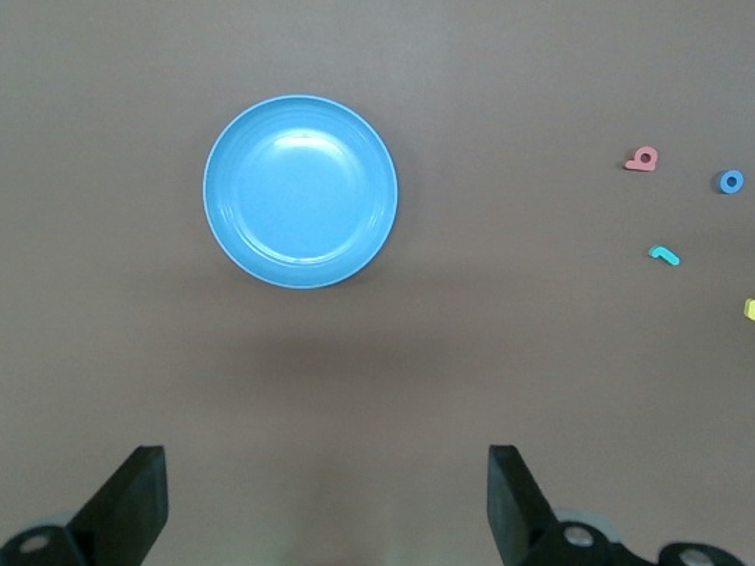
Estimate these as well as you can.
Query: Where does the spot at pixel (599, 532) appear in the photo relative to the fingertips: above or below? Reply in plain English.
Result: In the photo, the spot at pixel (599, 532) is below the fingertips.
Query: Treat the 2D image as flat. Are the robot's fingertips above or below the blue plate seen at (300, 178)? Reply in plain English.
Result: The robot's fingertips appear below the blue plate seen at (300, 178) in the 2D image.
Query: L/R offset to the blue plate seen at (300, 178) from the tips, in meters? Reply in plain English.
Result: The off-center distance of the blue plate seen at (300, 178) from the gripper centerline is 0.056 m left.
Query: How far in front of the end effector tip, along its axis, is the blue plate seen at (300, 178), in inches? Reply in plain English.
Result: Depth-wise, along the approach, the blue plate seen at (300, 178) lies in front of the fingers by 16.4 in.
